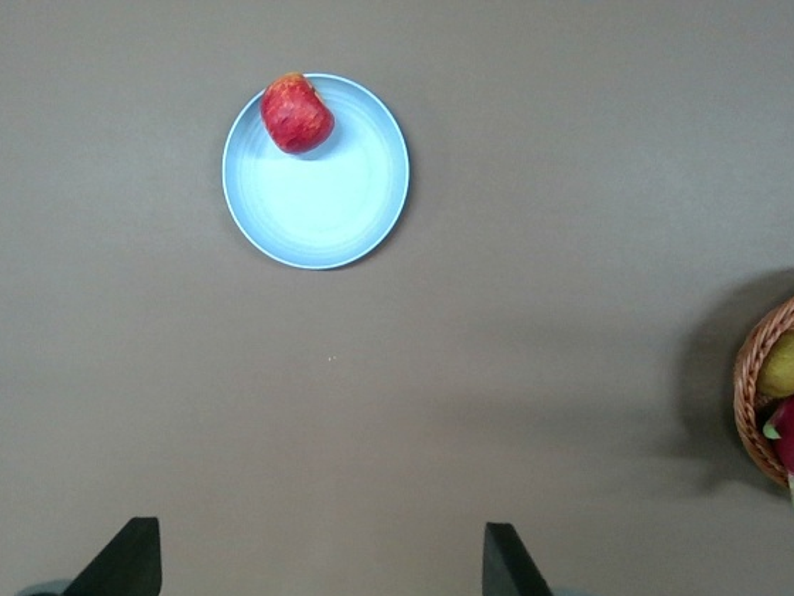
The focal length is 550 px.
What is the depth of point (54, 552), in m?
0.712
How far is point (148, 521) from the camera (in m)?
0.146
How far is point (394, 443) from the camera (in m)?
0.650
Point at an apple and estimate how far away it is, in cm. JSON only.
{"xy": [298, 114], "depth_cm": 52.3}
